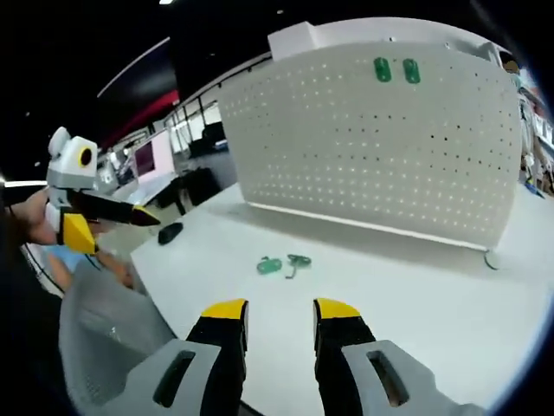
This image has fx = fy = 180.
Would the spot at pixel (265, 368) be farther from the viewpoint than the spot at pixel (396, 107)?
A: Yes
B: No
B
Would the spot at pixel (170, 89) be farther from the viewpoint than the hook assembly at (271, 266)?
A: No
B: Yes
B
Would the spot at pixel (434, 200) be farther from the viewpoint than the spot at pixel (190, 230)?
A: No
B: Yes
A
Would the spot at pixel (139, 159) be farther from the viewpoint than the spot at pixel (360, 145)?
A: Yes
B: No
A
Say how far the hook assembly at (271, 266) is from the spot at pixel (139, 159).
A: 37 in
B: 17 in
A
